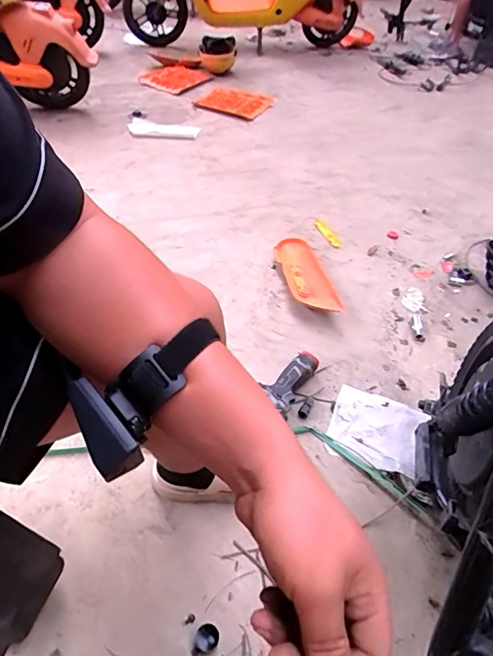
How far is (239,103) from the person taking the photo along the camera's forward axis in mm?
2095

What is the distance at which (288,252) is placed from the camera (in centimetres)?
135.2

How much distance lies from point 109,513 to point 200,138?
1.531 metres

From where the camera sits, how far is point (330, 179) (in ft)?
5.572

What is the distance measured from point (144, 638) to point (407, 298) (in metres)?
1.047

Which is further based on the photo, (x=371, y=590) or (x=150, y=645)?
(x=150, y=645)

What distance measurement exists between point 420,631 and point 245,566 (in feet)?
0.985

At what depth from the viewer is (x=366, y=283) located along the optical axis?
131.5 centimetres

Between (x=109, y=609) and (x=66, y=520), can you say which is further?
(x=66, y=520)

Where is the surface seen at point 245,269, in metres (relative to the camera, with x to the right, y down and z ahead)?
(-0.003, -0.182, 1.340)

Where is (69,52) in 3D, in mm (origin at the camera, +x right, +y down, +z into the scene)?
(-726, -1132, 1765)

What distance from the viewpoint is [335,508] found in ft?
0.827

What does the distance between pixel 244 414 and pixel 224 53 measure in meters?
2.431

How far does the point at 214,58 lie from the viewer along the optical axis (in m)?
2.274

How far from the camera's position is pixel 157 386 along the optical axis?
0.279 metres

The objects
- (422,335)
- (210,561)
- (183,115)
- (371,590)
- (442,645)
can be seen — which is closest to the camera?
(371,590)

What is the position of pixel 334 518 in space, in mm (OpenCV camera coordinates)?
(51, 109, 247)

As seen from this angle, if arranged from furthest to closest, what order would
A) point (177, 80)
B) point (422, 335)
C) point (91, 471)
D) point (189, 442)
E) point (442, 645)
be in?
point (177, 80) → point (422, 335) → point (91, 471) → point (442, 645) → point (189, 442)

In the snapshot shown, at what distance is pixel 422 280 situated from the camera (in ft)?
4.462

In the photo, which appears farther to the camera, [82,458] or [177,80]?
[177,80]

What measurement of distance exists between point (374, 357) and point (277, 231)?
613 millimetres

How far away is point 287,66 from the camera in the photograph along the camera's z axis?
92.72 inches

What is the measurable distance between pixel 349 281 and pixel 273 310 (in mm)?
266
